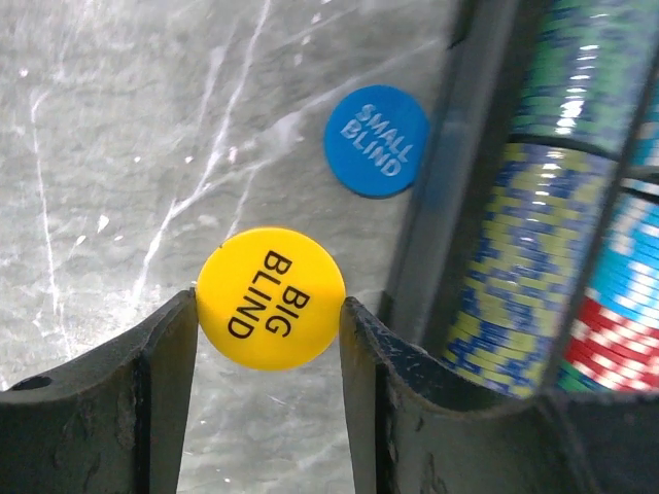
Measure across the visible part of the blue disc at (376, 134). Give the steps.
Real size ≈ 5.1 cm
Endpoints: (359, 193), (390, 86)
Size in the image = √((390 − 359)² + (193 − 86)²) = 111 px
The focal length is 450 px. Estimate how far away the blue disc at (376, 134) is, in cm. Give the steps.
Distance = focal length × real size ÷ size in the image = 450 × 5.1 ÷ 111 = 20.7 cm
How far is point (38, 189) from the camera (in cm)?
20.0
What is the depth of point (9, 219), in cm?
20.1
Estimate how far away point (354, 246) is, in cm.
21.8
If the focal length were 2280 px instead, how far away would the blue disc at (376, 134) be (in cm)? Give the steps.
Distance = focal length × real size ÷ size in the image = 2280 × 5.1 ÷ 111 = 104.8 cm
